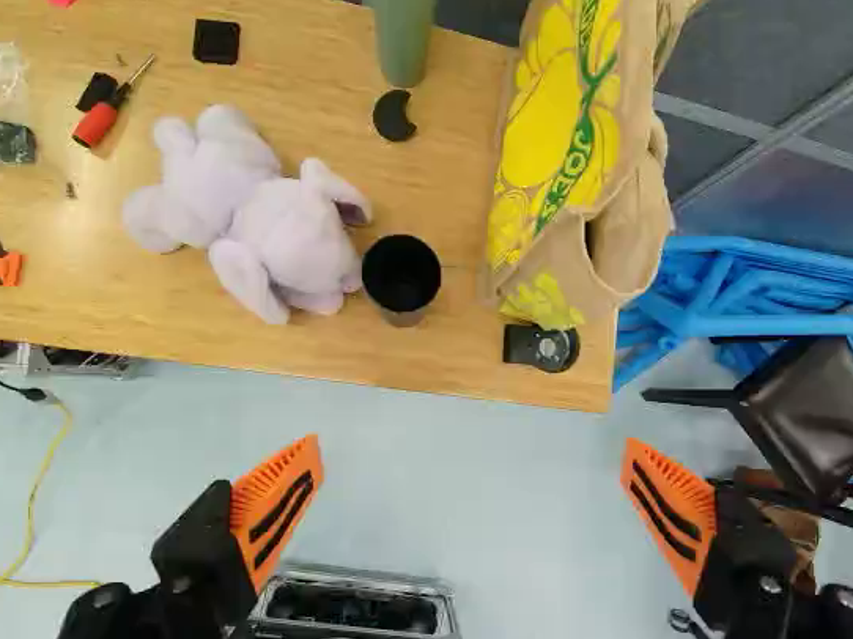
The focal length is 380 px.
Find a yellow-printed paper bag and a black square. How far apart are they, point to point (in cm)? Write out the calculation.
Yellow-printed paper bag: at (579, 222), depth ≈ 30.0 cm
Black square: at (216, 38), depth ≈ 54.3 cm
Difference in the image plane ≈ 59.6 cm
Depth difference = 54.3 - 30.0 = 24.3 cm
Distance = √(difference in the image plane² + depth difference²) = √(59.6² + 24.3²) = 64.4 cm
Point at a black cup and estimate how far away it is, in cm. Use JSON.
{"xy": [402, 271], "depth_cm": 52.7}
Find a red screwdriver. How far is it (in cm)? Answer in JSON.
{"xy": [101, 117], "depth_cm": 49.7}
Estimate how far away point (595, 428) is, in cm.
136.5
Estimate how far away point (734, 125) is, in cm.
79.0
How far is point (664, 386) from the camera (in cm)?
142.9
